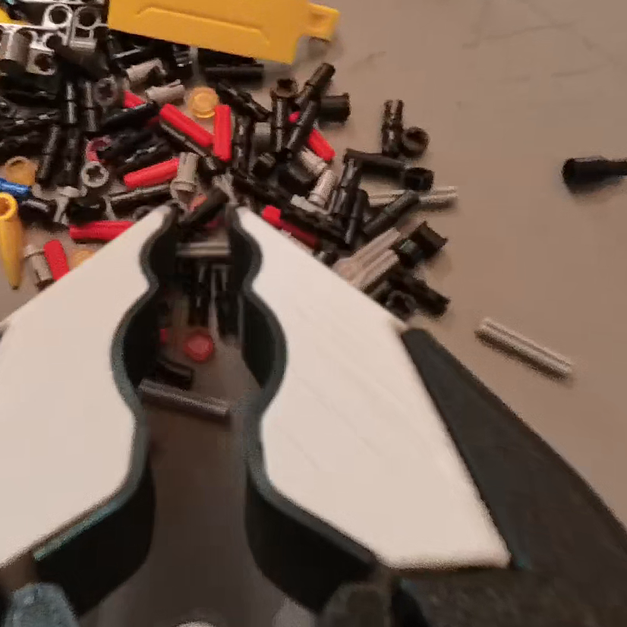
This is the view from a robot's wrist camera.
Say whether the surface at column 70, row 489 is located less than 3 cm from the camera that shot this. No
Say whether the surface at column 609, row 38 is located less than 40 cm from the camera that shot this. Yes
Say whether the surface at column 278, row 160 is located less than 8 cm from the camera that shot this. No
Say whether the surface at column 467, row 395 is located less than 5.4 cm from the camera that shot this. No
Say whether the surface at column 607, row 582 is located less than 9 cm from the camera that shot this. Yes
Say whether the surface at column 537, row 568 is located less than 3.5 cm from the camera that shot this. No
